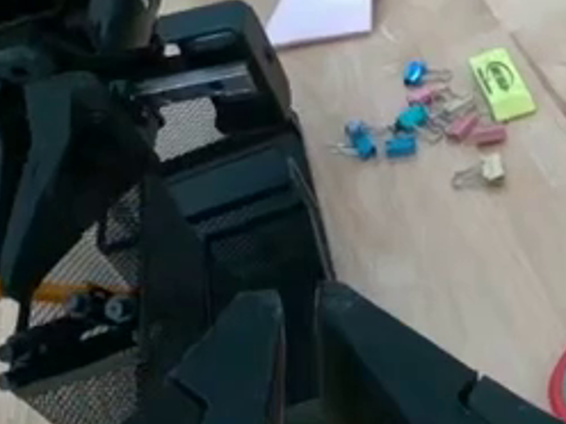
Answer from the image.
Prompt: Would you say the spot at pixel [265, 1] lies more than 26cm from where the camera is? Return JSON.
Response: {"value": true}

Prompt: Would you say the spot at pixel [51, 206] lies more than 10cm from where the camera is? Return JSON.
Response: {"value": true}

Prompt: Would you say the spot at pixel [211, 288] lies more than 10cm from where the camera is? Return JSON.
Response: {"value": true}

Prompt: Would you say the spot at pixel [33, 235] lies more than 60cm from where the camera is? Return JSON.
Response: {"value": false}

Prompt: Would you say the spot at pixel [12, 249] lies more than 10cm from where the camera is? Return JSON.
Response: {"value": true}

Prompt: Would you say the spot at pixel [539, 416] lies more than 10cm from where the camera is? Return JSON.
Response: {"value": false}

